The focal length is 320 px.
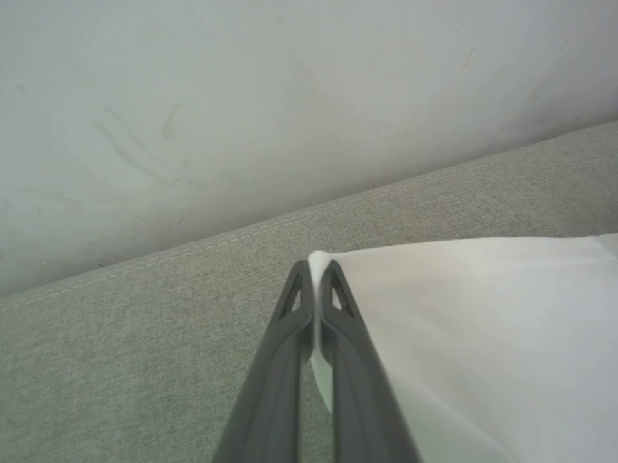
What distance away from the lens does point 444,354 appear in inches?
6.05

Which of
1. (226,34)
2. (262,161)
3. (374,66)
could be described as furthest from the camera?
(262,161)

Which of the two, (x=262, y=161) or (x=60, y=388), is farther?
(x=262, y=161)

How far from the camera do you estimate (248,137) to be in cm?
25.8

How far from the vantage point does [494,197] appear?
20.3 centimetres

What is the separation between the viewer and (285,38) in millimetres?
191

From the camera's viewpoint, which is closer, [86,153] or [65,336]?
[65,336]

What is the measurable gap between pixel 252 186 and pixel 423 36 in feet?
0.63

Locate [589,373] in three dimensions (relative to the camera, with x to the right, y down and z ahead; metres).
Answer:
(0.135, 0.069, 0.142)

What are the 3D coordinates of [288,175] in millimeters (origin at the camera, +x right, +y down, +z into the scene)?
(-21, -55, 309)

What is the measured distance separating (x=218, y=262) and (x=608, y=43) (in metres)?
0.37

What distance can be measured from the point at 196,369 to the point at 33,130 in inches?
7.59

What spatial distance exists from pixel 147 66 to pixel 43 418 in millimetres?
193

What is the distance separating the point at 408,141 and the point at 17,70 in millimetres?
292

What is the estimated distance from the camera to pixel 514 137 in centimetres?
34.1

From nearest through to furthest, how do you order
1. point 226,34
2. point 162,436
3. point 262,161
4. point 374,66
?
point 162,436 → point 226,34 → point 374,66 → point 262,161

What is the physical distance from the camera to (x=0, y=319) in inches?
7.11

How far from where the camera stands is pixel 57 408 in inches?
5.96

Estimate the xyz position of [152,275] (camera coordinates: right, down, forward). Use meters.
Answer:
(-0.090, 0.025, 0.187)

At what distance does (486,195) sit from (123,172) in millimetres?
275

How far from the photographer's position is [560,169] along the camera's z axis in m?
0.21

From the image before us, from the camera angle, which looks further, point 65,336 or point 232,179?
point 232,179

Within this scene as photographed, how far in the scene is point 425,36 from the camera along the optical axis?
0.21 meters
